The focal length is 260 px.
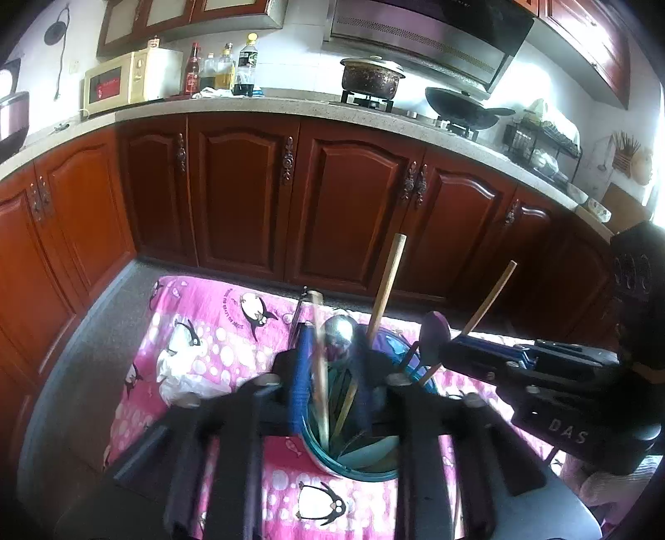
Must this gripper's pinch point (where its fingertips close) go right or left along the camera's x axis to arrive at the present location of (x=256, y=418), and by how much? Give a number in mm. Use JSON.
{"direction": "left", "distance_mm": 20}

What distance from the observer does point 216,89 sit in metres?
0.75

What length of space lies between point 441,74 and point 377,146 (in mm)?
766

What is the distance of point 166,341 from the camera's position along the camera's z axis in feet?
0.91

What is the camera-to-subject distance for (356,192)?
0.83 m

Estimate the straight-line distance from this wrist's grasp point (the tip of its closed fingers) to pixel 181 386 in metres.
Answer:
0.21

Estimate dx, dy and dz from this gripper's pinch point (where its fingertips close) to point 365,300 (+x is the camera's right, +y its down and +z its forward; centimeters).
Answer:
(16.5, 9.2, 100.6)

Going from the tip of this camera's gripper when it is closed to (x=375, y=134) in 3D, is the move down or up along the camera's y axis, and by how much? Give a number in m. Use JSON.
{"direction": "up", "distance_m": 0.457}

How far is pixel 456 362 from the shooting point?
0.14 metres

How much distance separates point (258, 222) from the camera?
920mm

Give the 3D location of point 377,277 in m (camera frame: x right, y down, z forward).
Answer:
(0.200, 0.024, 1.048)

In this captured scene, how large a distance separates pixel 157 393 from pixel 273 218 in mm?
759

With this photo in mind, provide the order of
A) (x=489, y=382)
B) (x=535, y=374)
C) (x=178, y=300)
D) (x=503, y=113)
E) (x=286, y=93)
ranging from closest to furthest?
(x=535, y=374) → (x=489, y=382) → (x=178, y=300) → (x=503, y=113) → (x=286, y=93)

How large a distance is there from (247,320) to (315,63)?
127.2cm

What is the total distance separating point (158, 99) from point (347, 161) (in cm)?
98.6

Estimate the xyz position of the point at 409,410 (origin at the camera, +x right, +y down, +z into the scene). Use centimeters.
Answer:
(2.4, 4.1, 6.5)

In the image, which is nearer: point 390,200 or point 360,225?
point 390,200

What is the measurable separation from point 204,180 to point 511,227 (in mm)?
1202

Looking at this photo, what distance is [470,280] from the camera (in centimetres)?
101.1

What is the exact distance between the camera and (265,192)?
84.6 centimetres

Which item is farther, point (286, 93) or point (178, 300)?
point (286, 93)

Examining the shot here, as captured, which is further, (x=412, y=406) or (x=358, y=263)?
(x=358, y=263)

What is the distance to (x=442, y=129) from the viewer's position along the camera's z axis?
76.1 cm

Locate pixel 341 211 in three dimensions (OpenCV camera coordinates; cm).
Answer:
(4.6, -21.1, 87.5)

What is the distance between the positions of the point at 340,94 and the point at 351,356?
1321 millimetres

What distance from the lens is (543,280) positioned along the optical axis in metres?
0.90

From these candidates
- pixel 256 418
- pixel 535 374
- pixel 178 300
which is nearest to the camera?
pixel 256 418
